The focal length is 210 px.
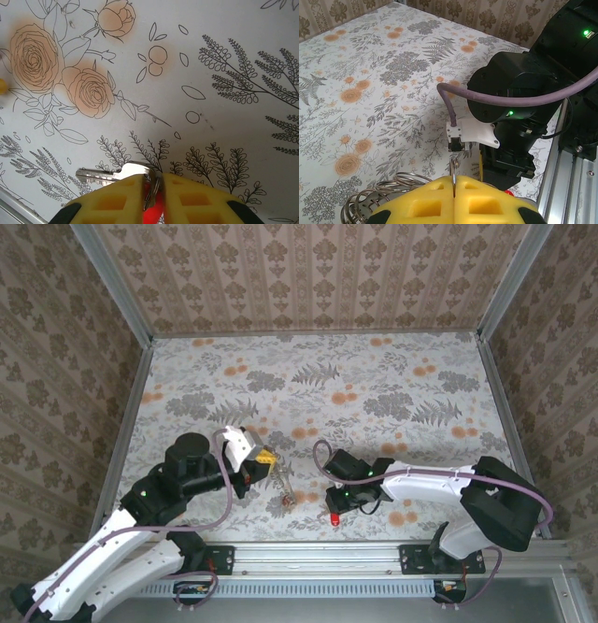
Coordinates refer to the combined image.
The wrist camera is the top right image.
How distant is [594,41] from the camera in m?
0.188

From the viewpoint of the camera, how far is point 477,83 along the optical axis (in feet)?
0.717

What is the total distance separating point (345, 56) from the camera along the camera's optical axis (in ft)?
1.821

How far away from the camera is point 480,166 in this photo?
326 millimetres

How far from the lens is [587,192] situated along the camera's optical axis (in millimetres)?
362

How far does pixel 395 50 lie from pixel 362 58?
0.315 ft

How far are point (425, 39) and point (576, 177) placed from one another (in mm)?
548

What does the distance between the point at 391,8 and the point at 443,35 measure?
0.273m

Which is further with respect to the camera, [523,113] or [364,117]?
[364,117]

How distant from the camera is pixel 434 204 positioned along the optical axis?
7.1cm

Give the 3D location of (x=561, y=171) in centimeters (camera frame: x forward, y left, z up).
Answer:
(38.5, -21.6, -11.4)

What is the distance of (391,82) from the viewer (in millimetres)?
503

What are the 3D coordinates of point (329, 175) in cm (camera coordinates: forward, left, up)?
(34.0, 19.8, -10.5)

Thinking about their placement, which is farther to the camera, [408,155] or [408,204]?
[408,155]

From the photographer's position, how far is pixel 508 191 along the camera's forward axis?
1.138 ft

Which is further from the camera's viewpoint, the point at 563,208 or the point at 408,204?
the point at 563,208

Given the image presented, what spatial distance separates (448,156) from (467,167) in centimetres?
3.9
